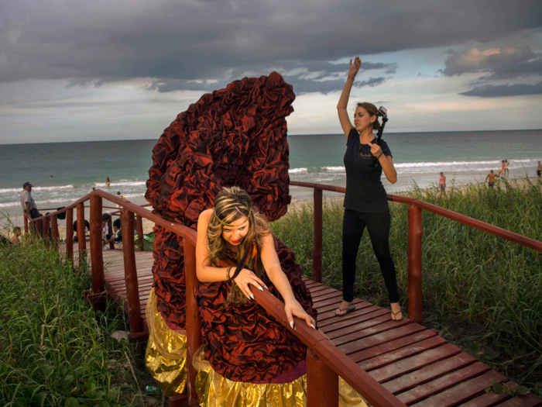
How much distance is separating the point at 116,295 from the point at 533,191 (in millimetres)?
4843

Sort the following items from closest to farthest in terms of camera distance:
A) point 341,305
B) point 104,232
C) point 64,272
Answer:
point 341,305, point 64,272, point 104,232

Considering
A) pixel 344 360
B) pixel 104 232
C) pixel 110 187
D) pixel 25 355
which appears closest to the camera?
pixel 344 360

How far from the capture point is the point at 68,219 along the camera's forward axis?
4723mm

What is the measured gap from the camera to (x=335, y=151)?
2036 inches

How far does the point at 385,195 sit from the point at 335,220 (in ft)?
9.05

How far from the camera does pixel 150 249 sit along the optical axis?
9250 millimetres

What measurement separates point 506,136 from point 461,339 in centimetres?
8263

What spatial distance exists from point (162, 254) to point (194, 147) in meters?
0.71

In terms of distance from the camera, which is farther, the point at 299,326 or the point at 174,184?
the point at 174,184

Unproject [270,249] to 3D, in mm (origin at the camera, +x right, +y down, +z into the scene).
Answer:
(-2, 222, 1905)

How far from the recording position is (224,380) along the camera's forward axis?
1.92m

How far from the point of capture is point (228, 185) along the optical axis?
8.11 feet

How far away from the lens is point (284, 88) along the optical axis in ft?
8.42

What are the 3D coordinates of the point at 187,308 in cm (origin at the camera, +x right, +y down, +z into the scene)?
(-47, 59, 219)

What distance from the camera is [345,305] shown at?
3180 millimetres

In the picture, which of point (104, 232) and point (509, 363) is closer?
point (509, 363)

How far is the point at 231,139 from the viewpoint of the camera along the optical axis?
2.51 metres

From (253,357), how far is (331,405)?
571 millimetres

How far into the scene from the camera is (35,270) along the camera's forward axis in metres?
3.68

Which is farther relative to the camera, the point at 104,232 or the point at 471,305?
the point at 104,232

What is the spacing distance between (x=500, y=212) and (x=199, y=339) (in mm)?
4020

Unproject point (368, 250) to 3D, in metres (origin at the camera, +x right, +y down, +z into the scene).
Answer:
(1.15, 0.56, 4.64)
